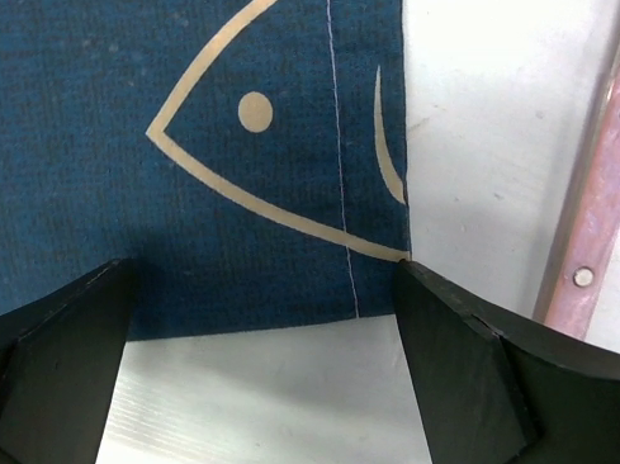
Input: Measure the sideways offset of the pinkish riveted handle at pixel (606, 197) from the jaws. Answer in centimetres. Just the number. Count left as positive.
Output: -9.9
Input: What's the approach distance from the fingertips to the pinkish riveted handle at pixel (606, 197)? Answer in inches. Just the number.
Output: 0.5
